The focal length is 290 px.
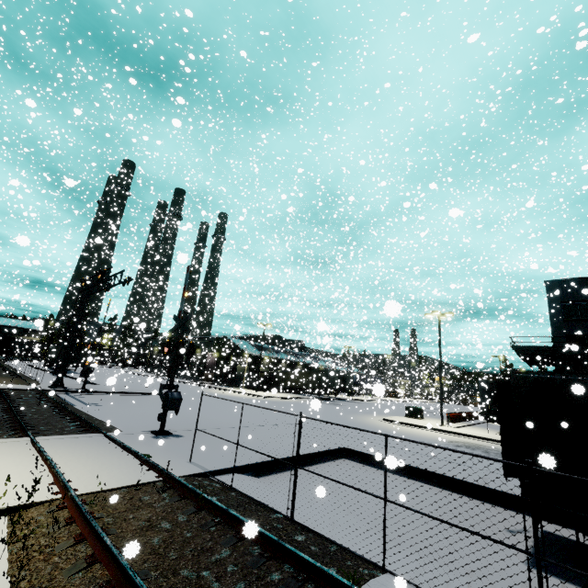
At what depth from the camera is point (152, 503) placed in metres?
6.20

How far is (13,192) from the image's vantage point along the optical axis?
31.9ft

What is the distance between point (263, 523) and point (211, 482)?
8.62 ft

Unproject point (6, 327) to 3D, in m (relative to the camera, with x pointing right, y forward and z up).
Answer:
(-74.40, 76.19, -8.69)

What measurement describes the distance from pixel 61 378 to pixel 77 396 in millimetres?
3063

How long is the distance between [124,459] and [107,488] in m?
2.13

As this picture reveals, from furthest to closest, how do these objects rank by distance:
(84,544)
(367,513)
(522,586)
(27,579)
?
1. (367,513)
2. (522,586)
3. (84,544)
4. (27,579)

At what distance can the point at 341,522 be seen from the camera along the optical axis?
648cm

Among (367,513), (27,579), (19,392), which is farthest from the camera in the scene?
(19,392)

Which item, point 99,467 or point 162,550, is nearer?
point 162,550

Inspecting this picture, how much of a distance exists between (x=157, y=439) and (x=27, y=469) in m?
4.36

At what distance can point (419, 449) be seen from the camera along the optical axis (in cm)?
1580

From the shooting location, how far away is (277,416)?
73.4ft

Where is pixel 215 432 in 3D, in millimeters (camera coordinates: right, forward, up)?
(-3586, 13422, -6312)

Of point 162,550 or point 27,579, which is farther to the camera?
point 162,550

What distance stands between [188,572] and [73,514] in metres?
2.75

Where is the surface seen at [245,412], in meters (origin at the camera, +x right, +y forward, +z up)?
(-3.69, 22.48, -9.10)

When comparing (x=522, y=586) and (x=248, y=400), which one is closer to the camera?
(x=522, y=586)

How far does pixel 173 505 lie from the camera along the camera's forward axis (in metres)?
6.16

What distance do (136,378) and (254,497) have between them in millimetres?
47183

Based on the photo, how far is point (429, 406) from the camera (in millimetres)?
59281

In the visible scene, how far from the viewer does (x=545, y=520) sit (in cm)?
866

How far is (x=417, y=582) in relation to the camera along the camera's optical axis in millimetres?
4707
